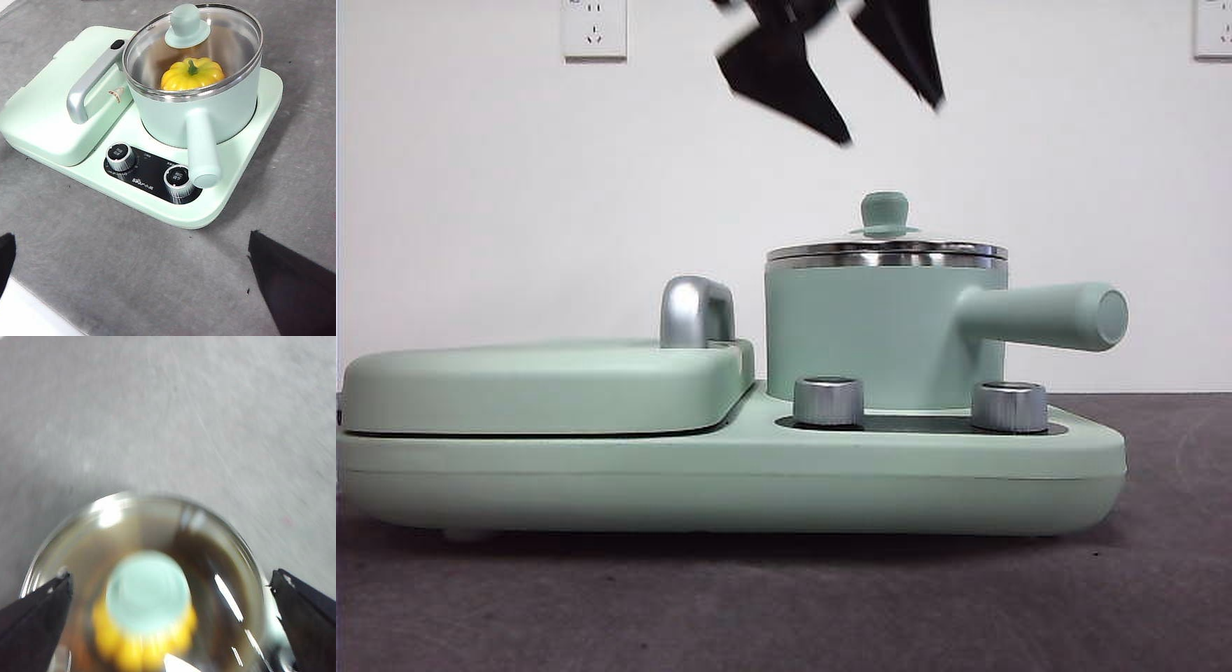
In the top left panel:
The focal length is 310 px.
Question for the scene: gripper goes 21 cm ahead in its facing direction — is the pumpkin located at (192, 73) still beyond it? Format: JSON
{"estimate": true}
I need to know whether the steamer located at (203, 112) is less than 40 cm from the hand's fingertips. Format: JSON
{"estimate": true}
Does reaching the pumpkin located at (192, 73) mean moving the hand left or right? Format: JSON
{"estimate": "right"}
